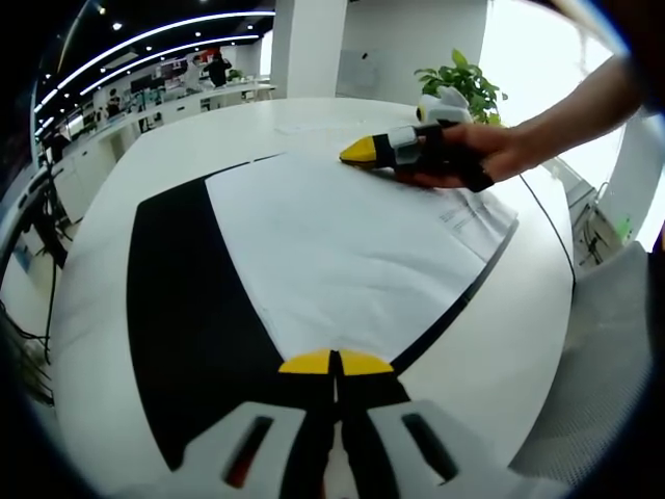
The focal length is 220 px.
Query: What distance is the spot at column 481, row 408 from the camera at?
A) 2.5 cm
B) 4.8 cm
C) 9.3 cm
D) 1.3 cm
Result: C
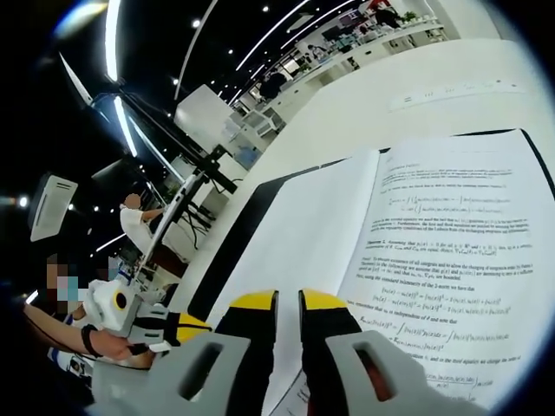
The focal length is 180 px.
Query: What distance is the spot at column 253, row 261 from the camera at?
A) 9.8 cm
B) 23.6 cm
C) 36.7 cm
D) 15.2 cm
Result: B
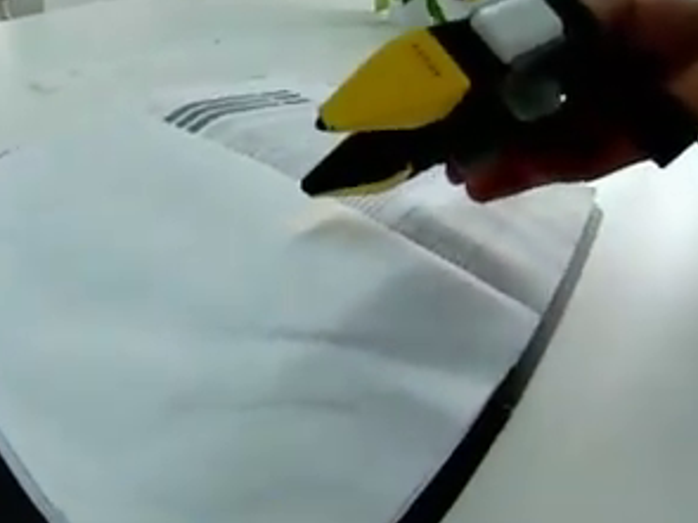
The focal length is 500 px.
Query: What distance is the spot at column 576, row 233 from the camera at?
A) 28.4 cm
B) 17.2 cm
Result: A
